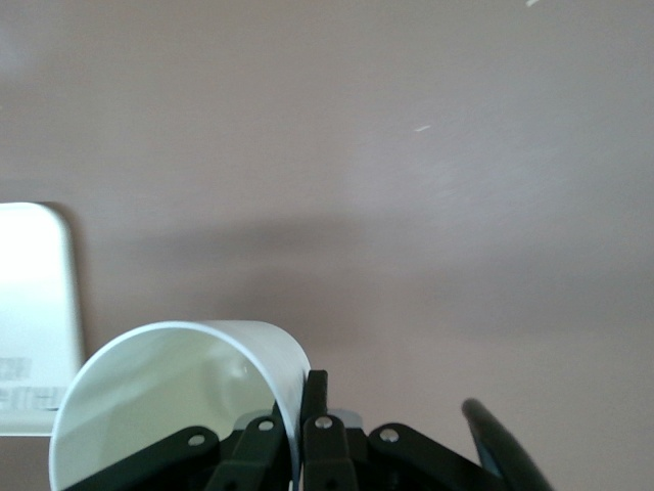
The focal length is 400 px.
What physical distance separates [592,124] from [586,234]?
8.7 centimetres

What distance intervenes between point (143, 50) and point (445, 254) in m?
0.311

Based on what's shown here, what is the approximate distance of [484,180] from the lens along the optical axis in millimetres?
322

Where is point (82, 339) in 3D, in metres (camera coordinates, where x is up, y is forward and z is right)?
(-0.087, 0.370, -0.234)

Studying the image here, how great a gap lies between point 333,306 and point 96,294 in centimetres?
22.1

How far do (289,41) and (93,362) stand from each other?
0.950 ft

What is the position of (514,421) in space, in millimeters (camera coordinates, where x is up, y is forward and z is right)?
(-151, 338, 160)

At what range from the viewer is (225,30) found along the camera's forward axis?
1.082 ft

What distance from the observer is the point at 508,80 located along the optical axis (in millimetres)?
312

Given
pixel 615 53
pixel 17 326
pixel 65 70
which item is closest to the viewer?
pixel 615 53

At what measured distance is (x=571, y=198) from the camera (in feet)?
1.038

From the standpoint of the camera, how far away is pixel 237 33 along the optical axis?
12.95 inches

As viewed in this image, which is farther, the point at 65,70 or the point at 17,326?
the point at 17,326

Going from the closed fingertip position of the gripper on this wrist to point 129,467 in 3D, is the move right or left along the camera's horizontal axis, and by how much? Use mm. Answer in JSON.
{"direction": "left", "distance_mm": 39}

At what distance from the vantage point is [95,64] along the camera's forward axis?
1.125 feet

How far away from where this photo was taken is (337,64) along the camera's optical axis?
1.062 feet

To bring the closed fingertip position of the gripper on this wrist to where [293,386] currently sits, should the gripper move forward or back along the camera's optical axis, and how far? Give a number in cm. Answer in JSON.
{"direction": "back", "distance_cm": 2.0}

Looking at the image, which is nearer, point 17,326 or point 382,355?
point 382,355

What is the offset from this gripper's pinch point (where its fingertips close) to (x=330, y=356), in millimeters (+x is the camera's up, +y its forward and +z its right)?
(-37, 185, 12)

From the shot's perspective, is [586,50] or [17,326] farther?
[17,326]

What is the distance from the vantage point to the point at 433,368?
340 mm

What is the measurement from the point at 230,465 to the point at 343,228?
0.840 feet

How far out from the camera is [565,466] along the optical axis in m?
0.337

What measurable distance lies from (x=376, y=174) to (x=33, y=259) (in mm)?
324

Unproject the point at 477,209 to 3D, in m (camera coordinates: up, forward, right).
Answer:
(0.031, 0.324, 0.122)

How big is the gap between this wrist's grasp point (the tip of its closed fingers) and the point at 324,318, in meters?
0.182

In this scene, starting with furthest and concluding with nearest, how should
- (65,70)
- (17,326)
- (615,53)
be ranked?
(17,326)
(65,70)
(615,53)
